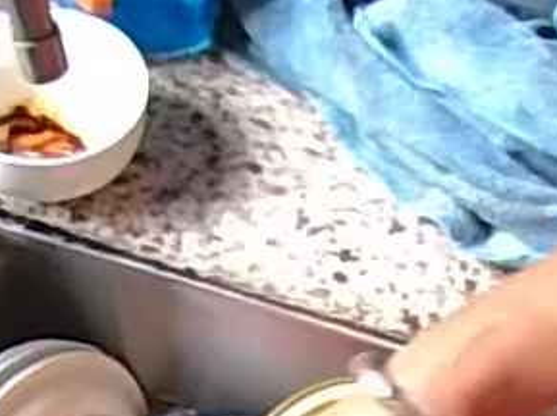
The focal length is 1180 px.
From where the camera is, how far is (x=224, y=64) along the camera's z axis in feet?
2.202

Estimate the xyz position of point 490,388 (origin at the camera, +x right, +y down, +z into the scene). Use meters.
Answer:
(0.066, 0.056, 0.371)

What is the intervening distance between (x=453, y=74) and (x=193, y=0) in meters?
0.156

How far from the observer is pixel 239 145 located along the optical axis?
639 mm

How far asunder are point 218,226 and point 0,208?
0.115 m

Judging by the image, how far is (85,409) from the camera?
617 mm

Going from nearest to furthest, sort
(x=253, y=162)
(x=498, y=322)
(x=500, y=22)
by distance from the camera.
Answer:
(x=498, y=322) < (x=500, y=22) < (x=253, y=162)

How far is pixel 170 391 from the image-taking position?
0.685 metres

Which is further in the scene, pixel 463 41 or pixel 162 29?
pixel 162 29

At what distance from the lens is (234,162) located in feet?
2.073

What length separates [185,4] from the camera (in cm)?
65.5

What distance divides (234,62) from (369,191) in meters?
0.114

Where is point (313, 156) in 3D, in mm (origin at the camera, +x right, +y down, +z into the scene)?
(18, -27, 639)

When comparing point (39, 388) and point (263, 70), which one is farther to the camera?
point (263, 70)

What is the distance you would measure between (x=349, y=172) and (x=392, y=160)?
0.024 metres

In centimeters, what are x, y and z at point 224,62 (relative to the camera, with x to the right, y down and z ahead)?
(-3.1, -8.2, 67.1)

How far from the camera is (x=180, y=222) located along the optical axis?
1.982 ft

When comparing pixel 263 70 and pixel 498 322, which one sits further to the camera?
pixel 263 70

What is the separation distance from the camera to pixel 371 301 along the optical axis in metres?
0.585

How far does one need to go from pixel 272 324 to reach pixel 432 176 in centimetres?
11.0

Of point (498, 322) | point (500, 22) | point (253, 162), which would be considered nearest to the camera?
point (498, 322)

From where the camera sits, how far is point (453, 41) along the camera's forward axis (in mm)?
586

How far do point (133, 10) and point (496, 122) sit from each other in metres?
0.203
